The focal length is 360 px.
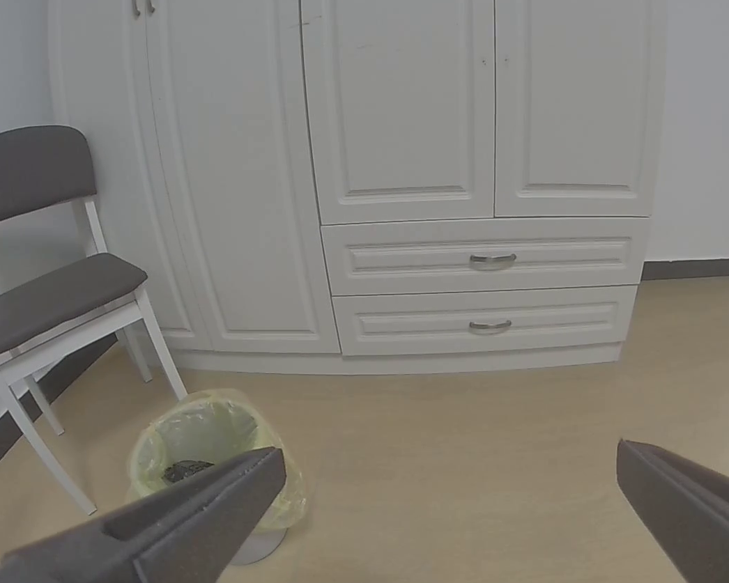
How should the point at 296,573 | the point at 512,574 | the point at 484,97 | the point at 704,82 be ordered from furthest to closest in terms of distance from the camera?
the point at 704,82, the point at 484,97, the point at 296,573, the point at 512,574

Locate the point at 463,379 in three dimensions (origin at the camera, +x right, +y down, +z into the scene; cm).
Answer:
(26.6, 24.4, 95.3)

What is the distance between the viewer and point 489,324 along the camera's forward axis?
87.6cm

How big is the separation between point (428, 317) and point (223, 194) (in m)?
0.58

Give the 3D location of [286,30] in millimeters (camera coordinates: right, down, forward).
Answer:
(-186, -534, 656)

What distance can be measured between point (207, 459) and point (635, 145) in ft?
3.60

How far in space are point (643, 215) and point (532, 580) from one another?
0.80 meters

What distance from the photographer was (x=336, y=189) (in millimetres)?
792

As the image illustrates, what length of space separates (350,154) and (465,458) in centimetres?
69.7

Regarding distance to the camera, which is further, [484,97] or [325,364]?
[325,364]

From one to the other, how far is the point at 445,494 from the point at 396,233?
0.56 m

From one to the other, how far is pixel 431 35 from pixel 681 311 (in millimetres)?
1286

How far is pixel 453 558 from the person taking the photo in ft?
1.75

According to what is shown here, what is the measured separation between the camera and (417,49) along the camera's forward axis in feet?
2.07

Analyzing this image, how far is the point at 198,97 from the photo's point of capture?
75.0cm

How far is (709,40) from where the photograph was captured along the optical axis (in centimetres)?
76.5

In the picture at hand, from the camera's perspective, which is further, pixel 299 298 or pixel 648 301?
pixel 648 301

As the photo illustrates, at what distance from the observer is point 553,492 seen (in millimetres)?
595

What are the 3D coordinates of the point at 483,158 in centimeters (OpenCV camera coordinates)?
(24.4, -28.2, 70.3)

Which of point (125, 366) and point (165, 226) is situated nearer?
point (165, 226)

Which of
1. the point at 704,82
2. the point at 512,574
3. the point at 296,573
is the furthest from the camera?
the point at 704,82

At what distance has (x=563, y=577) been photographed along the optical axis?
446mm

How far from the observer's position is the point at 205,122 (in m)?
0.78
